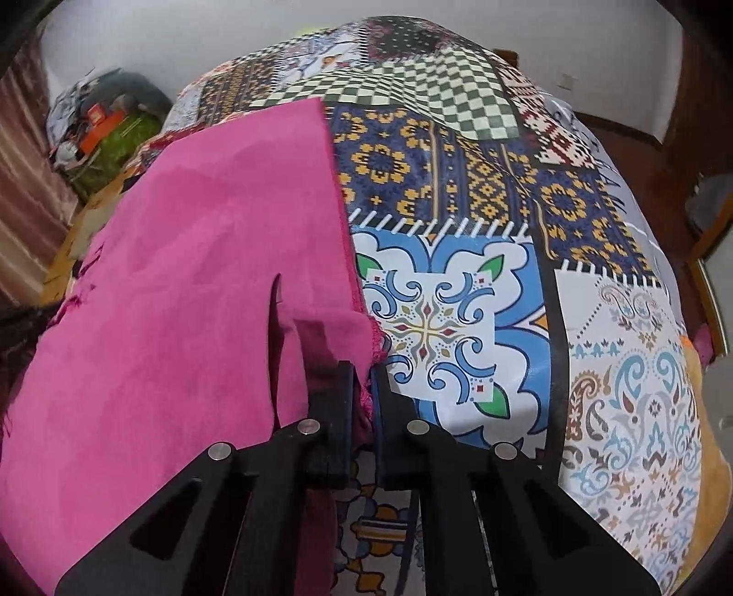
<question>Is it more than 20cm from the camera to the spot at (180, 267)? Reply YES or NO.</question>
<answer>NO.</answer>
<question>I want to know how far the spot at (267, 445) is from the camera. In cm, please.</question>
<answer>6.9cm.</answer>
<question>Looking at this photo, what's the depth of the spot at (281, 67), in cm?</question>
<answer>41.2cm.</answer>
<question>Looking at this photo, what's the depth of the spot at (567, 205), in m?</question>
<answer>0.165m.</answer>
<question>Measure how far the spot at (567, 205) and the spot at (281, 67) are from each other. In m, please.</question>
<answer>0.573m.</answer>
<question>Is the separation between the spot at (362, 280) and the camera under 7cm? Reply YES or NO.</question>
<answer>NO.</answer>
